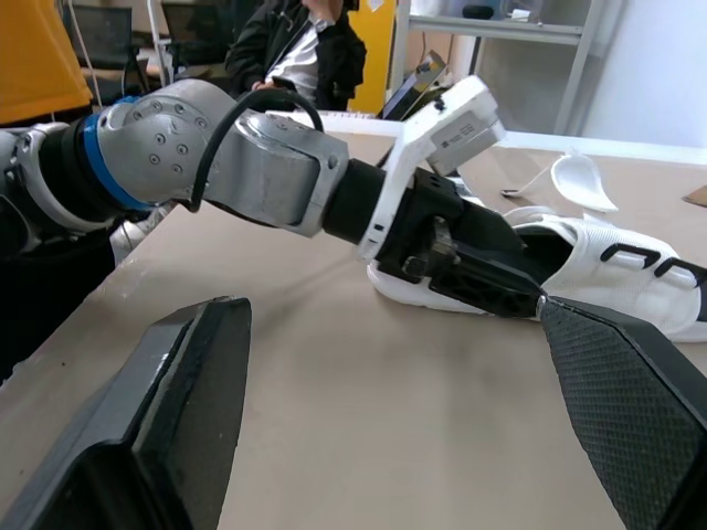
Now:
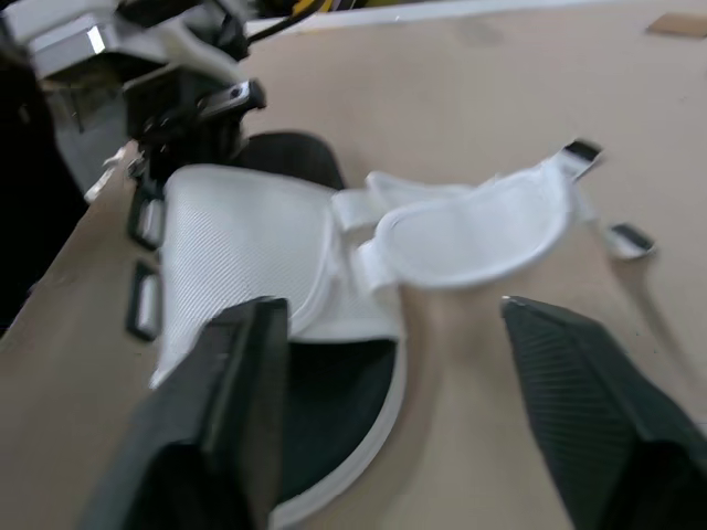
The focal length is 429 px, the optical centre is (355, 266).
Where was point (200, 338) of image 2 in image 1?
on the gripper
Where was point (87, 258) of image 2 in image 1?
[104, 329]
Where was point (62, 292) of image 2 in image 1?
[69, 362]
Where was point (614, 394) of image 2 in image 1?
on the gripper
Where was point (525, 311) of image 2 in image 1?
on the gripper
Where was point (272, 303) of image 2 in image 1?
on the gripper
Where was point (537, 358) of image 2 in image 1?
on the gripper
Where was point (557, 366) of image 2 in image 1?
on the gripper
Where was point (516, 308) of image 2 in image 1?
on the gripper
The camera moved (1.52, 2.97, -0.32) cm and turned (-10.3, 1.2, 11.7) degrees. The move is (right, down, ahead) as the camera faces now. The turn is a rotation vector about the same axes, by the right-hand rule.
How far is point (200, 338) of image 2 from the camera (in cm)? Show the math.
In image 1: it moves with the camera, so can't triangulate
Depth ~ 7.3 cm
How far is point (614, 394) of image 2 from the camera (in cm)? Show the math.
In image 1: it moves with the camera, so can't triangulate
Depth ~ 6.2 cm
